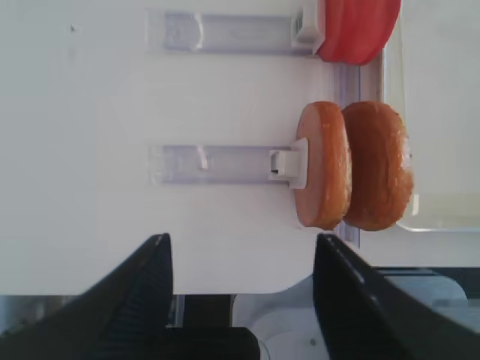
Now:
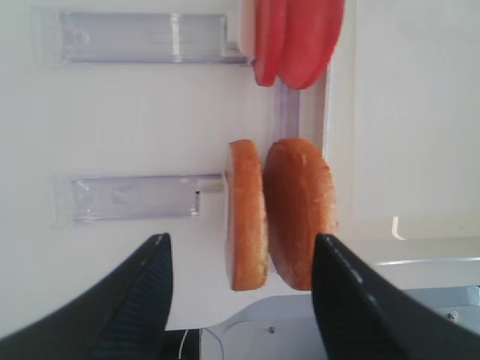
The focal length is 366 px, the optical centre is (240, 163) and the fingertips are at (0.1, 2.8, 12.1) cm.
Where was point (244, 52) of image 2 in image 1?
[318, 34]
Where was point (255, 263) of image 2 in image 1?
[342, 187]
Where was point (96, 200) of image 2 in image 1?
[183, 164]
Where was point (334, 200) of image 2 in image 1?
[406, 136]
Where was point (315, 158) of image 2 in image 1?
[386, 107]
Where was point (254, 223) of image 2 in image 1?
[341, 151]
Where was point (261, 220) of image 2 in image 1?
[346, 149]
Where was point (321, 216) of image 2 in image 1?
[398, 147]
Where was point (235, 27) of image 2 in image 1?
[311, 14]
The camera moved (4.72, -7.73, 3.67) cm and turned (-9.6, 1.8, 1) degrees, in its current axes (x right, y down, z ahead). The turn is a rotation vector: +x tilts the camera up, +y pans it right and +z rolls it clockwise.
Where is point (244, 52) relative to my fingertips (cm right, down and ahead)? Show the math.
Same point in image 1: (318, 34)
Lens distortion: small
Without the rotation = (318, 34) rotated by (9.6, -1.8, -1) degrees = (309, -40)
Parallax in y = -40 - 52 = -92 px
Pixels from centre = -40 - 163 = -203 px
Depth = (focal length * move down - pixels from centre * move ahead) / parallax = (366 * (-7.73) - (-203) * 3.67) / (-92) = (-2829.18 - (-745.01)) / (-92) = -2084.17 / (-92) = 22.7 cm
Right of the camera = (x - centre x) * depth / focal length = (244 - 240) * 22.7 / 366 = 0.2 cm
Down from the camera = (y - centre y) * depth / focal length = (52 - 163) * 22.7 / 366 = -6.9 cm
Offset = (right, down, depth) - fingertips = (0.2, -6.9, 22.7) - (0.1, 2.8, 12.1) = (0.1, -9.7, 10.6) cm
If I closed now, would that point be between the fingertips? no
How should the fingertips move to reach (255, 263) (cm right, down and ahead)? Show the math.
Same point in image 1: (342, 187)
Lens distortion: small
Without the rotation = (342, 187) rotated by (9.6, -1.8, -1) degrees = (330, 124)
Parallax in y = 124 - 263 = -139 px
Pixels from centre = 124 - 163 = -39 px
Depth = (focal length * move down - pixels from centre * move ahead) / parallax = (366 * (-7.73) - (-39) * 3.67) / (-139) = (-2829.18 - (-143.13)) / (-139) = -2686.05 / (-139) = 19.3 cm
Right of the camera = (x - centre x) * depth / focal length = (255 - 240) * 19.3 / 366 = 0.8 cm
Down from the camera = (y - centre y) * depth / focal length = (263 - 163) * 19.3 / 366 = 5.3 cm
Offset = (right, down, depth) - fingertips = (0.8, 5.3, 19.3) - (0.1, 2.8, 12.1) = (0.7, 2.5, 7.2) cm
If I closed now, would that point be between the fingertips? no
